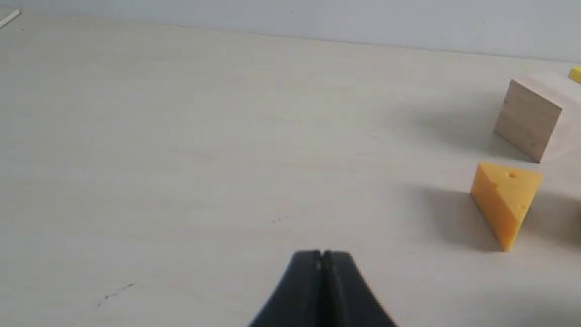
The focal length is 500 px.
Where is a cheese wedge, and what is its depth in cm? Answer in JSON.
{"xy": [504, 200], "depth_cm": 35.8}
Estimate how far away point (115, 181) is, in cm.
39.2
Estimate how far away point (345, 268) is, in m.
0.106
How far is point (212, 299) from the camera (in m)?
0.310
